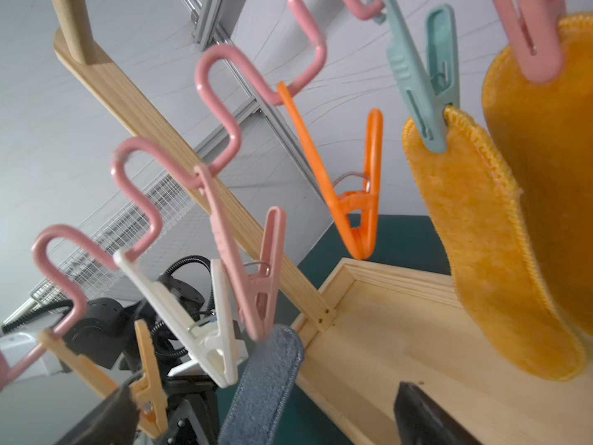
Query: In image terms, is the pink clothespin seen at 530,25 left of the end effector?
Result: no
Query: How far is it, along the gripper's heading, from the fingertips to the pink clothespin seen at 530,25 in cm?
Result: 8.2 cm
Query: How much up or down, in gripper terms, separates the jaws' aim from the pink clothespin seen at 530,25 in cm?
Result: up by 11.2 cm
